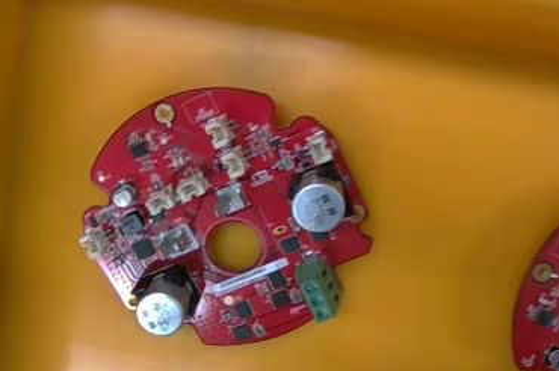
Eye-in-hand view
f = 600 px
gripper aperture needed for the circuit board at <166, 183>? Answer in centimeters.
8.6

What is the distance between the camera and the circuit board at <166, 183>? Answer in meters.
0.194

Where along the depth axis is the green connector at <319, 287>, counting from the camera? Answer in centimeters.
19.0

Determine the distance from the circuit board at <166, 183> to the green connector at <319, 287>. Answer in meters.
0.060

